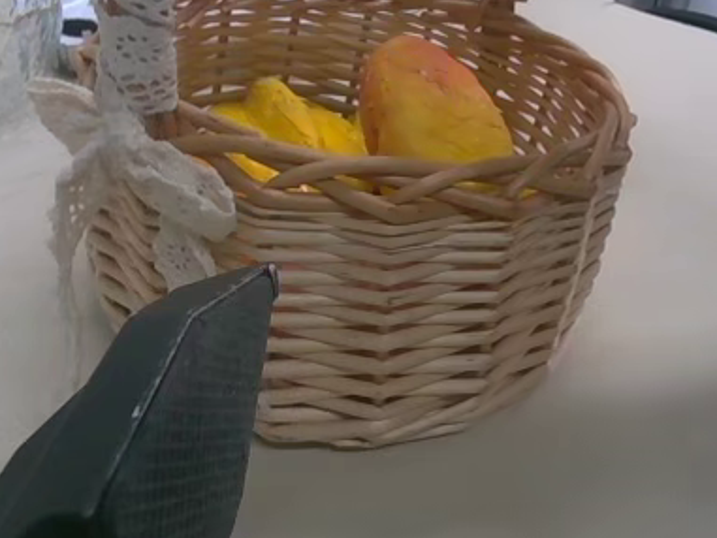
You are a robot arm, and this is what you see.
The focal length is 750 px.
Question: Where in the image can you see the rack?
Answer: I don't see the rack anywhere in the frame.

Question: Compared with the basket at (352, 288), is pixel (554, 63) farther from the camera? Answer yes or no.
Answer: yes

